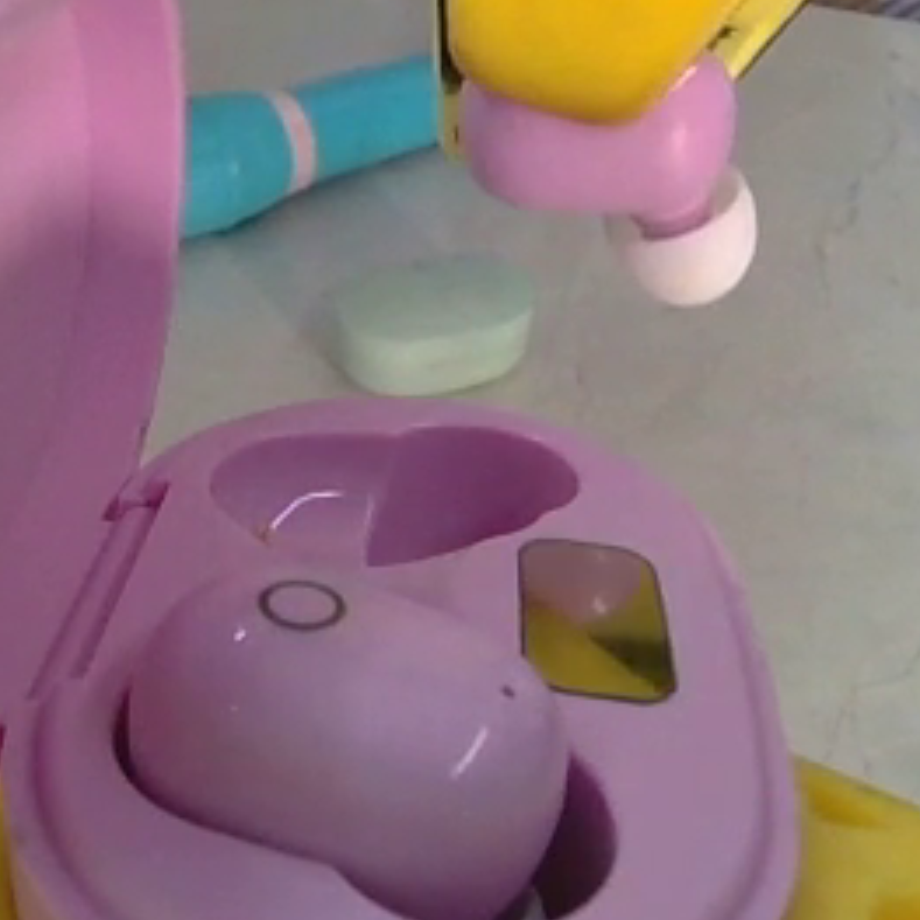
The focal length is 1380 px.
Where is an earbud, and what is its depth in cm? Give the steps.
Pixel: (320, 718)
Edge pixels: (150, 642), (556, 823)
Apparent span = sqrt((556 - 150)^2 + (823 - 642)^2) = 445 px
Real span: about 2.0 cm
Distance from the camera = focal length * real span / apparent span = 1380 * 2.0 / 445 = 6.2 cm
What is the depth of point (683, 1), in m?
0.093
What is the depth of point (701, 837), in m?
0.062
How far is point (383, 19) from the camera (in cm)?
60.9
